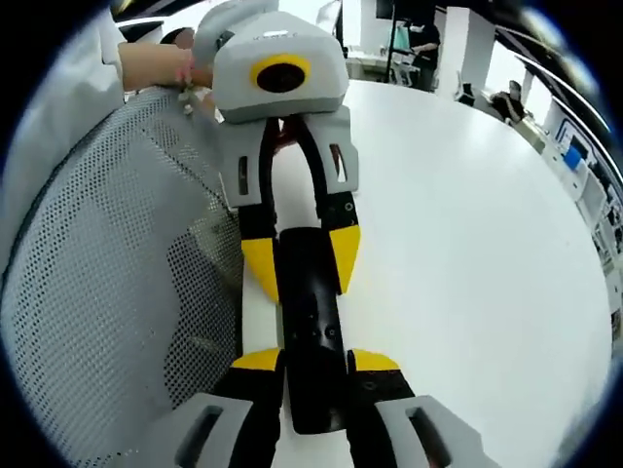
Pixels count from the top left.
Tell me the distance from the viewpoint to the point at (437, 125). Answer in millimeters.
=> ~322 mm.
Which object has the greater depth, the white table at (467, 244) or the black remote control at (310, 302)?
=> The white table.
What is the direct line distance between the black remote control at (310, 302) and the white table at (467, 244)? Answer in millimeters.
=> ~171 mm.
whats closer to the camera the point at (454, 315) or the point at (394, 87)
=> The point at (454, 315).
In this picture, how far from the camera is the point at (447, 216)? Answer in millimeters.
=> ~186 mm.
What is the depth value of the point at (484, 242)? Answer in millimeters.
=> ~168 mm.
how far away is the point at (230, 177) from the camera in this shot
Answer in millimeters.
=> ~110 mm.
Compute the depth of the point at (475, 230) in camera coordinates. Answer in millimeters.
=> ~176 mm.
